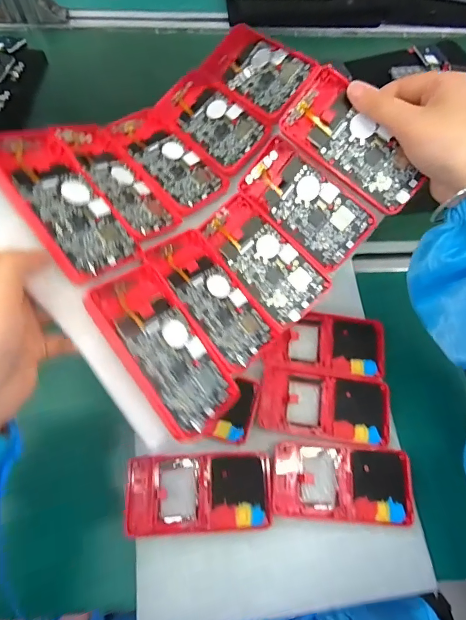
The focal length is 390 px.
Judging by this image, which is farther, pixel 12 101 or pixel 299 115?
pixel 12 101

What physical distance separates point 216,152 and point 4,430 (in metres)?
0.285

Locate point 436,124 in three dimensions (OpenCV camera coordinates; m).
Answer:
(0.141, -0.129, 0.261)

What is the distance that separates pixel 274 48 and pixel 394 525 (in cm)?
44.4

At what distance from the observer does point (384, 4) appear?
0.602 meters

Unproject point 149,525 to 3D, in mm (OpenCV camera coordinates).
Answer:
(-69, 179, 328)

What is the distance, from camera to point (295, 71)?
0.339m

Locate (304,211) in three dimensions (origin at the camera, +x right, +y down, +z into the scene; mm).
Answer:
(63, -87, 335)

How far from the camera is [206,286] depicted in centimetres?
32.0

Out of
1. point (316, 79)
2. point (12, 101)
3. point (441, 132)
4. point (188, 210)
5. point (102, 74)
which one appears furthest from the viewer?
point (102, 74)

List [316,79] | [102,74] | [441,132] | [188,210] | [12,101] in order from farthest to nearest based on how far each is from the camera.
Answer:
[102,74]
[12,101]
[188,210]
[316,79]
[441,132]

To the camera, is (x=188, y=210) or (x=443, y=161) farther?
(x=188, y=210)

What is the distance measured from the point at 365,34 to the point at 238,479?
2.338 feet

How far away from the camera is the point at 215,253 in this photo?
1.107ft

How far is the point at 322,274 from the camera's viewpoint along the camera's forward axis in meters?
0.331

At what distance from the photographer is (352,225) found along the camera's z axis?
317 mm

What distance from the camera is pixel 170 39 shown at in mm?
617

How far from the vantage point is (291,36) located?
2.059 ft

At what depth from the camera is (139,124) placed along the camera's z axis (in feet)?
1.256

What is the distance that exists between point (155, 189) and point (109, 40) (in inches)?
17.50

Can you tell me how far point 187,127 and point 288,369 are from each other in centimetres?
26.3

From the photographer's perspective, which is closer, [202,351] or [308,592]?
[202,351]

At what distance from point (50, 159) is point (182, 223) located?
114 millimetres
